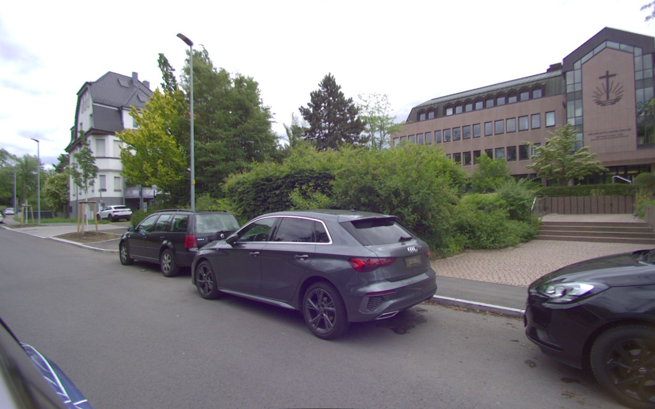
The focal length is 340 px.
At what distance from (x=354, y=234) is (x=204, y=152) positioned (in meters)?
16.9

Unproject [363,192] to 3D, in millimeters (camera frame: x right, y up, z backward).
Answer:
(1005, 274, -8401)

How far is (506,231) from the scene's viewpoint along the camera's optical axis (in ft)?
32.7

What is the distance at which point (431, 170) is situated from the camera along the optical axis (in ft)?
29.2

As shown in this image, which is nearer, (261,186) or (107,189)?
(261,186)

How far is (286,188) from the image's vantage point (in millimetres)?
11163

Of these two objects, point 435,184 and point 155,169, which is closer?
point 435,184

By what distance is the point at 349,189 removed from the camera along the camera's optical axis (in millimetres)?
8877

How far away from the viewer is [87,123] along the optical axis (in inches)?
1486

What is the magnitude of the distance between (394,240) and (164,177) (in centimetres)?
1896

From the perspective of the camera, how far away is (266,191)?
1179cm

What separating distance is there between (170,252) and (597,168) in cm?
2097

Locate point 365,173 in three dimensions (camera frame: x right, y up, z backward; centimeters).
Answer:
(111, 75, -880)

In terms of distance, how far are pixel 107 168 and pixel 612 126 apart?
172 ft

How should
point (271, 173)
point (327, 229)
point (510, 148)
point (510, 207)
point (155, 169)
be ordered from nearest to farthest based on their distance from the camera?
point (327, 229), point (271, 173), point (510, 207), point (155, 169), point (510, 148)

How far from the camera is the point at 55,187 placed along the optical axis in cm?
4675

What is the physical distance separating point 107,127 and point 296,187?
33.5m

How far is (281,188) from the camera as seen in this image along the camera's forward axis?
1118 centimetres

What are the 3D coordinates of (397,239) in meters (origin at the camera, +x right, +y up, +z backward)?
(0.88, -0.41, -3.98)

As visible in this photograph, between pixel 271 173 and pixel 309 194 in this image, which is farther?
pixel 271 173

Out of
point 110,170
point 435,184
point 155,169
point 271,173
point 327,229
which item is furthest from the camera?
point 110,170

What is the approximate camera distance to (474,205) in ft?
31.1

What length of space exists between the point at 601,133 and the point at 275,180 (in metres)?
39.8
